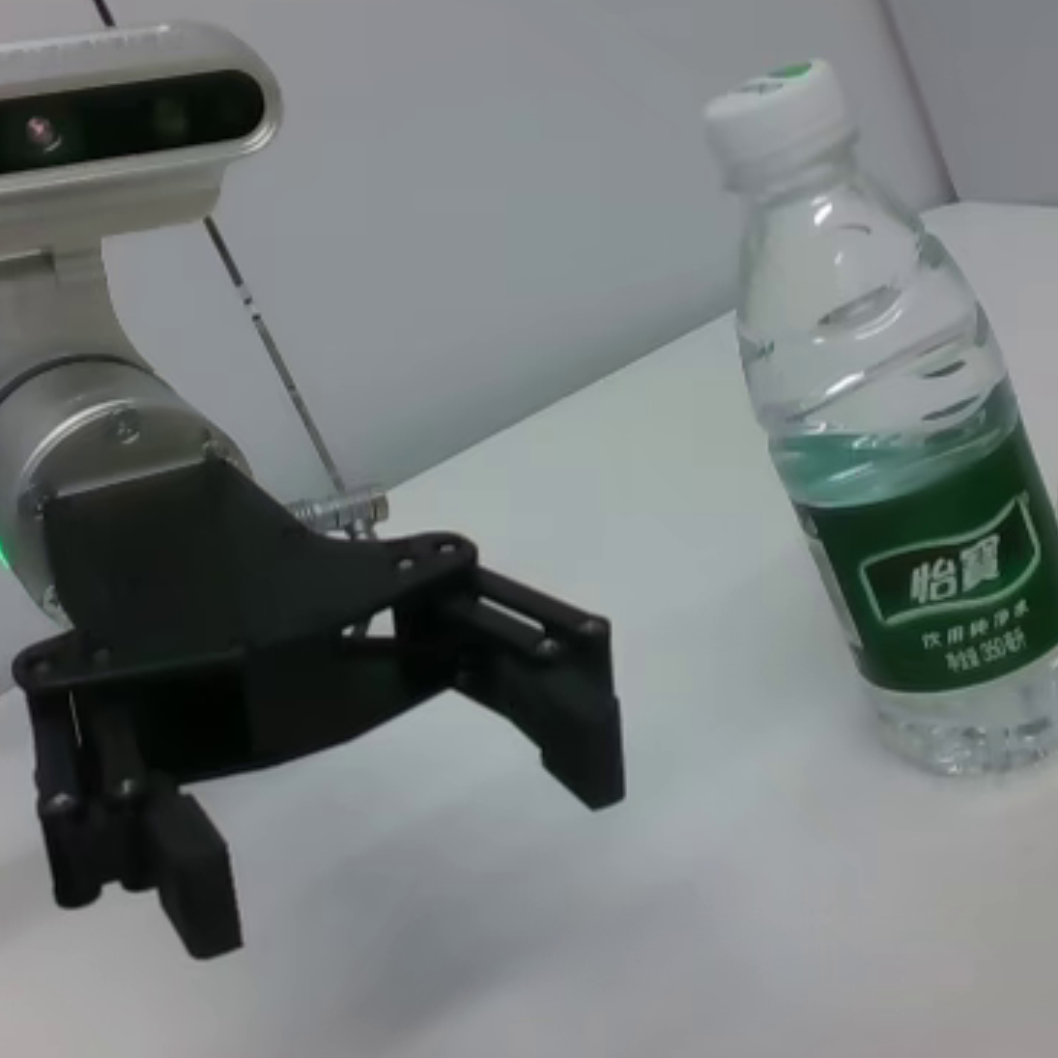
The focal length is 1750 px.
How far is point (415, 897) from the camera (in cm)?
49.2
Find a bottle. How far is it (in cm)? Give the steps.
Pixel: (885, 401)
Edge pixels: (762, 77), (1021, 766)
Size in pixels = √((1021 − 762)² + (766 − 77)²) = 736 px
Actual size ≈ 17.6 cm
Depth = focal length × actual size / size in pixels = 1750 × 17.6 / 736 = 41.8 cm
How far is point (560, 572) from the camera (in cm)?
66.8
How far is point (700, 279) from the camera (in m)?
0.886
